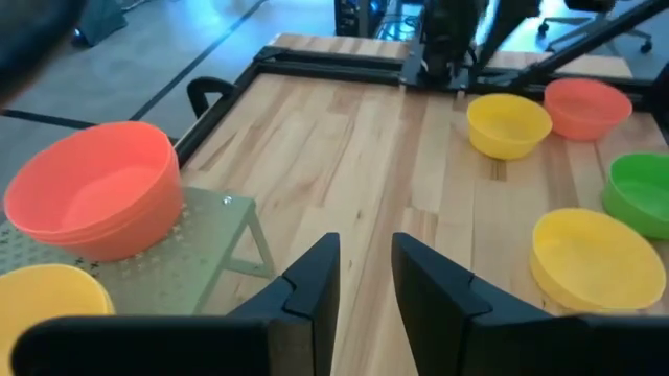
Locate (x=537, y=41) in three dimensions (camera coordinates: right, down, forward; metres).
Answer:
(1.389, -1.040, 2.317)

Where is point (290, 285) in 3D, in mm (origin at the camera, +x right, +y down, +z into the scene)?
(-10, 19, 70)

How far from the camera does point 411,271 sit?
0.280 ft

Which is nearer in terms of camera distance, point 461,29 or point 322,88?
point 461,29

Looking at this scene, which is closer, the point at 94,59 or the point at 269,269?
the point at 269,269

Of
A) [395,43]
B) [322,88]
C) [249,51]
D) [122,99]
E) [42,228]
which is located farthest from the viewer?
[249,51]

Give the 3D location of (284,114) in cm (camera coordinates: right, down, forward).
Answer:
(-9.8, -14.5, 63.5)

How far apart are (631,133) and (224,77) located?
253.4cm

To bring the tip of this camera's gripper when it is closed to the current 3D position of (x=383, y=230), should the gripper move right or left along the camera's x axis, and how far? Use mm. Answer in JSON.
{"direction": "right", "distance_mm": 51}

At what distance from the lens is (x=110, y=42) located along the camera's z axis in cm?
312.4

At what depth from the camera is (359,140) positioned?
0.571m

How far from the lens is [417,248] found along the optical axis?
93 mm

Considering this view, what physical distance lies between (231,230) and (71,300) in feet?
0.387

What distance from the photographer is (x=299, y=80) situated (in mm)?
713

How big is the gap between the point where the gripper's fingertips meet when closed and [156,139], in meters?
0.253

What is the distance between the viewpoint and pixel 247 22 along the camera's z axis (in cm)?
322.9

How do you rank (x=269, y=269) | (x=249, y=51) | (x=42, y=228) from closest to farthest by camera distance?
(x=42, y=228) < (x=269, y=269) < (x=249, y=51)

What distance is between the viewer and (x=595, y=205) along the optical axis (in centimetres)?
45.3

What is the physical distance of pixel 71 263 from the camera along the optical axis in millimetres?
278

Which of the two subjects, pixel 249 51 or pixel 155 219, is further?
pixel 249 51

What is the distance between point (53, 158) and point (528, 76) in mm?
677

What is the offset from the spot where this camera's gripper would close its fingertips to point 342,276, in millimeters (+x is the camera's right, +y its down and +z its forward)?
(-4, 84, 300)

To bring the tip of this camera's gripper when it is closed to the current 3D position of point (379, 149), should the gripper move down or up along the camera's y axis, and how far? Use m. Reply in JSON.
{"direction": "up", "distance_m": 0.087}

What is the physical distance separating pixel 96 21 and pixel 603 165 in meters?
4.017

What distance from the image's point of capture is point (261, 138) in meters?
0.591

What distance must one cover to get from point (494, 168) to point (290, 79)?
0.446 metres

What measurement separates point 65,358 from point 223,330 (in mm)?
18
